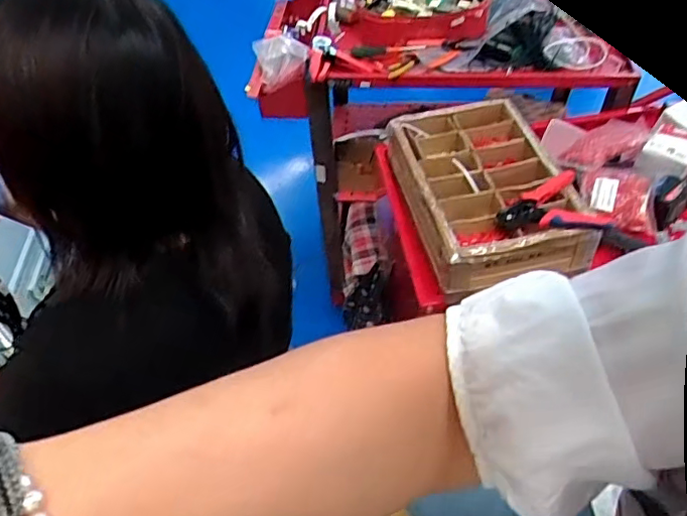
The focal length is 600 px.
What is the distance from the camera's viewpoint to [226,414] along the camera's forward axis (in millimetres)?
213

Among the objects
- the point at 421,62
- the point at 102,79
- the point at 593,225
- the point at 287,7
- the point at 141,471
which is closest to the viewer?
the point at 141,471

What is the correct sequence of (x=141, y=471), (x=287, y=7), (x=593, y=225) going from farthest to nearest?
(x=287, y=7) > (x=593, y=225) > (x=141, y=471)

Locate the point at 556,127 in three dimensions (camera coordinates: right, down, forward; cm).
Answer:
(45.4, -27.8, 127.9)

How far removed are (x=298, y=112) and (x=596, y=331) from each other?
1.259 m

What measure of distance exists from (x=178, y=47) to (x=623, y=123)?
1.025 m

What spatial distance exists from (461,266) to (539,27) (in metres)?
0.772

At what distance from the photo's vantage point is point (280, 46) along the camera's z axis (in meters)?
1.346

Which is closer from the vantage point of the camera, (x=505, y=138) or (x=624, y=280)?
(x=624, y=280)

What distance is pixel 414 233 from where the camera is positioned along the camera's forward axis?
1043mm

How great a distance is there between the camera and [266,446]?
0.694 feet

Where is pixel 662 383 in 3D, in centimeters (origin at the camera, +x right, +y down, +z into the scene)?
(11.7, 4.6, 22.0)

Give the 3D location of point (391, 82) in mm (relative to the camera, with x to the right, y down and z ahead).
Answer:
(109, -399, 1362)

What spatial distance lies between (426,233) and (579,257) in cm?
25.4

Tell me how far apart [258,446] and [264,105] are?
1.267 m

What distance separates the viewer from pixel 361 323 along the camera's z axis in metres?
1.513

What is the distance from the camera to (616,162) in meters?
1.181

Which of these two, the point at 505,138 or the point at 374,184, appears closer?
the point at 505,138

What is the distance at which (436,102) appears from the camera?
174.4cm

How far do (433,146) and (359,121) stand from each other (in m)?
0.785

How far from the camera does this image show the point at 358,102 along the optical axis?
1848 mm

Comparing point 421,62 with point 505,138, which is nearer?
point 505,138

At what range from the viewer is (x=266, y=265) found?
0.694 metres
